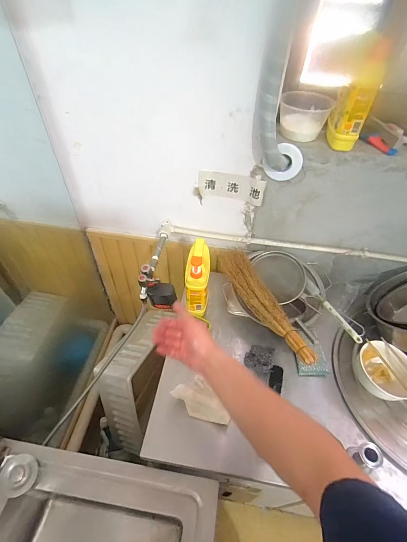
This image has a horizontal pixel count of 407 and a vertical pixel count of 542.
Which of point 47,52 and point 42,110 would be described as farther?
point 42,110

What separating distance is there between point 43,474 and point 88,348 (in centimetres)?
80.7

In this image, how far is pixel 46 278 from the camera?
1337 mm

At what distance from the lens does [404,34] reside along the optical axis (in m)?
0.640

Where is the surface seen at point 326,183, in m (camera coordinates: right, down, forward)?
(0.344, -0.245, 0.809)

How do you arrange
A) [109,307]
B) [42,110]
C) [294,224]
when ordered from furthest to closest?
[109,307], [294,224], [42,110]

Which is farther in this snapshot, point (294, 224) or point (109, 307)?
point (109, 307)

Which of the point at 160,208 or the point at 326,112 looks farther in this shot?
the point at 160,208

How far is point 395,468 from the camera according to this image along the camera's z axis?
2.158 feet

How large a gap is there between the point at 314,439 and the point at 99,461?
1.933ft

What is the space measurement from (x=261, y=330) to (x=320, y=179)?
472 mm

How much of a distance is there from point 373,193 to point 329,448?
2.272ft

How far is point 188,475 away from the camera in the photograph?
27.75 inches

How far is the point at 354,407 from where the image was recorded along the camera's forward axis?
0.746 metres

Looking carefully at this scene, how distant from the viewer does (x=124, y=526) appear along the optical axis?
82.5cm

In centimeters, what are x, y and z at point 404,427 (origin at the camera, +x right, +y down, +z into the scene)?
(50.3, 39.0, 72.5)

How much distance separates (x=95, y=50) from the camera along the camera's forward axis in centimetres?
68.5

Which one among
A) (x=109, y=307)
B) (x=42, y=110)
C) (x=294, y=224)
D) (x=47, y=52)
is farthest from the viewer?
(x=109, y=307)

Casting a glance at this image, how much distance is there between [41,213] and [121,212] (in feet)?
1.029

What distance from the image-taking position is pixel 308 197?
2.789 feet

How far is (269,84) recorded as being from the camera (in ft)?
2.051

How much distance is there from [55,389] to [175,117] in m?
1.237

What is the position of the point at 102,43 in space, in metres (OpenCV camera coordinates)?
(-0.235, -0.531, 0.676)
